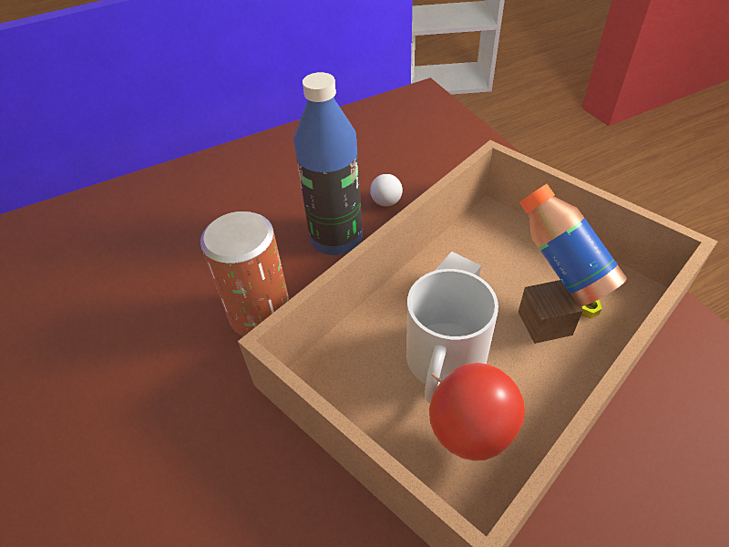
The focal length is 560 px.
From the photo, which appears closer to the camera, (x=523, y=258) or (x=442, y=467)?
(x=442, y=467)

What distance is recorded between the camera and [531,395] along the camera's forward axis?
0.51m

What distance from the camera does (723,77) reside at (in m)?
1.93

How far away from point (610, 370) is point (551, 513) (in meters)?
0.12

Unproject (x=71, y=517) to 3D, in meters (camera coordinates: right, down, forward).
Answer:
(-0.243, 0.202, 0.460)

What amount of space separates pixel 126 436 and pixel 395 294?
0.30 meters

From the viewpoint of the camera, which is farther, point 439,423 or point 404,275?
point 404,275

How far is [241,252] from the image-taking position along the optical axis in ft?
1.59

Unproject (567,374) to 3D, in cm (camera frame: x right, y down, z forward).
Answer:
(19.2, 9.5, 52.6)

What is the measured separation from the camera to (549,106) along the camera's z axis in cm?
190.2

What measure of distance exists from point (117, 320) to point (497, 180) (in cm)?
46.2

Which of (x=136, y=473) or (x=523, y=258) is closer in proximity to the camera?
(x=136, y=473)

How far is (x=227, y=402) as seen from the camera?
1.722 ft

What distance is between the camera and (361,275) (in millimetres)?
563

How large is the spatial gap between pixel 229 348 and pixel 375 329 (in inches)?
5.94

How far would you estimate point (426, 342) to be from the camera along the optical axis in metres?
0.48

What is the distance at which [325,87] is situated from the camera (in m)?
0.51
